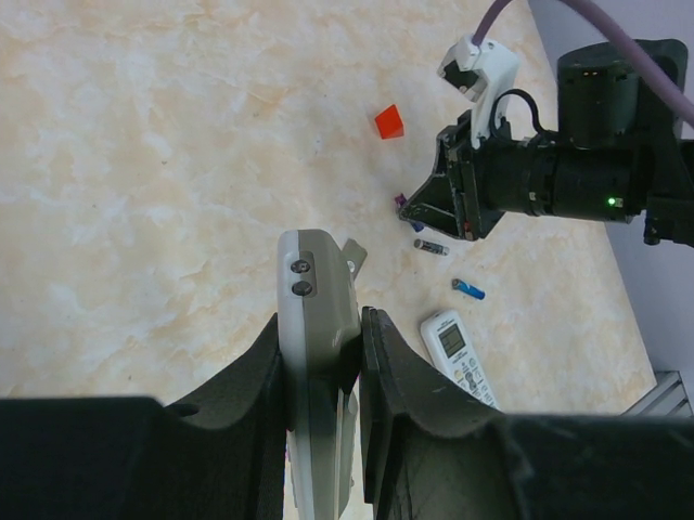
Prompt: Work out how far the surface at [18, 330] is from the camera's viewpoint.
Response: 11.3 in

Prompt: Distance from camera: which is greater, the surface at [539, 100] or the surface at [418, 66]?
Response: the surface at [539, 100]

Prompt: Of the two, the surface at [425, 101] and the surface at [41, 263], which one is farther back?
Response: the surface at [425, 101]

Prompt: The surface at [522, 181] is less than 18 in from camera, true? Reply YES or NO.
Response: YES

